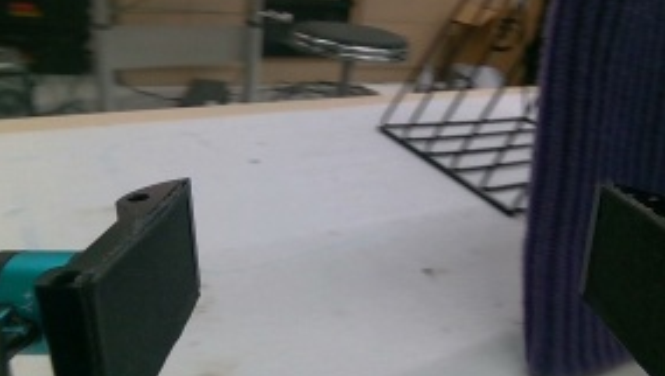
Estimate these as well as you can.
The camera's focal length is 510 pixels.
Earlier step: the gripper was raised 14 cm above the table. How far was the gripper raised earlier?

The gripper was raised 14 cm.

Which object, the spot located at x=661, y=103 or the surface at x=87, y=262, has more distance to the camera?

Of the spot located at x=661, y=103 and the surface at x=87, y=262, the camera is farther from the spot located at x=661, y=103.

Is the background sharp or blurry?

Blurry

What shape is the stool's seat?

The stool's seat is round.

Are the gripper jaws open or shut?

Open

